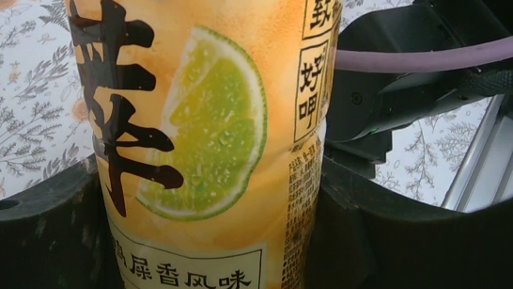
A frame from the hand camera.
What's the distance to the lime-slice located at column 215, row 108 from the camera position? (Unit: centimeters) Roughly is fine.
7cm
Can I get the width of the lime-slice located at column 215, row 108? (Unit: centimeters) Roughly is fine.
2cm
